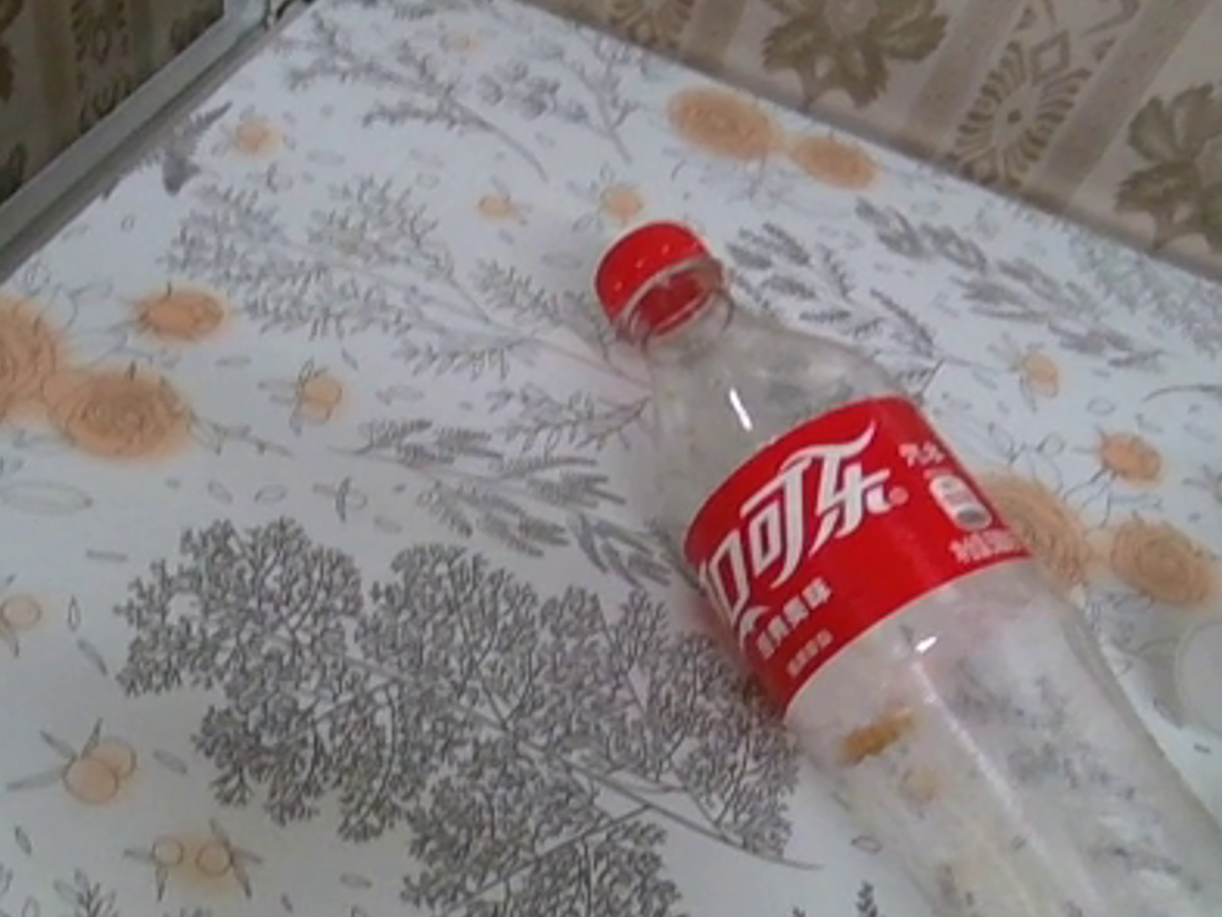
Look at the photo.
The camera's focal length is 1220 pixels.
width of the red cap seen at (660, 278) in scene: 2.9cm
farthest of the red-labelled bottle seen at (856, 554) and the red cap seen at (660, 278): The red cap
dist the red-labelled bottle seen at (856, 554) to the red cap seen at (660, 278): 9.6cm
